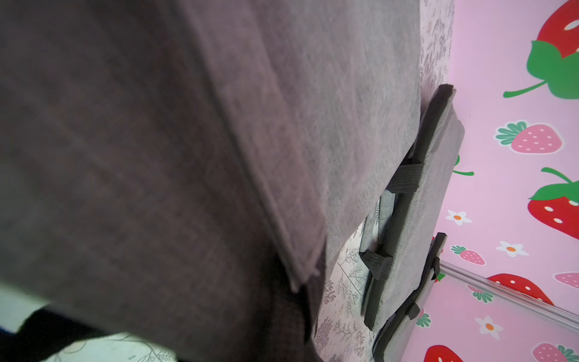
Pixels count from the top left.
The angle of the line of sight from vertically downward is 45 deg.
